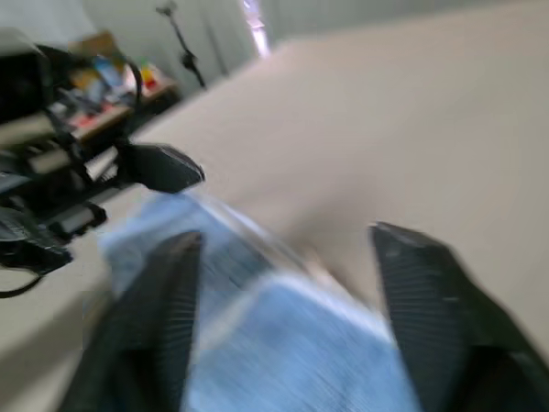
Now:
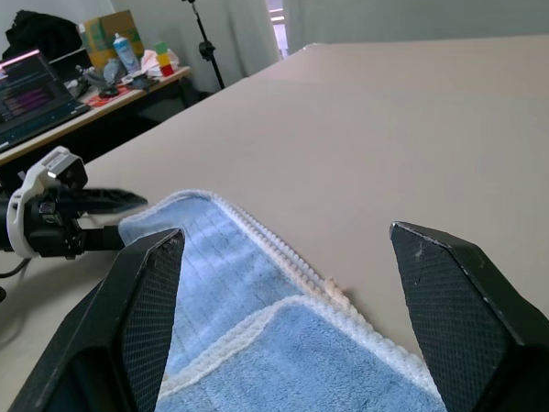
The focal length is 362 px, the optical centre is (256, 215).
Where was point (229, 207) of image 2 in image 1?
[210, 202]
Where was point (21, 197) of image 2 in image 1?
moved
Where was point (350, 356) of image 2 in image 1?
[334, 332]
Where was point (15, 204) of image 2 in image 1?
moved
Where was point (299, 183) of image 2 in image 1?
[279, 170]
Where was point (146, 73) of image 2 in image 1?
[131, 90]
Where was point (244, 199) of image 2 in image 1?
[225, 193]
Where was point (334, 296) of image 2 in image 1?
[316, 272]
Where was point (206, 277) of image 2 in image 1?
hidden
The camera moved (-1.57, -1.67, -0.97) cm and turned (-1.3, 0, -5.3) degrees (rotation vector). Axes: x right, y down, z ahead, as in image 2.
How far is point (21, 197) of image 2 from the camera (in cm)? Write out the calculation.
Match in image 1: it moved, so can't triangulate
Depth ≈ 30.2 cm
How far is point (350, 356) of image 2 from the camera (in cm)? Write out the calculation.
Match in image 1: (334, 332)
Lens distortion: small
Without the rotation = (334, 332) rotated by (1.3, 0, 5.3) degrees = (323, 330)
Shift in x = 323 - 350 = -27 px
Pixels from centre = 323 - 256 = 67 px
Depth = (focal length · move right - pixels from centre · move ahead) / shift = (362 · (-1.57) - 67 · (-0.97)) / (-27) = (-568.34 - (-64.99)) / (-27) = -503.35 / (-27) = 18.6 cm
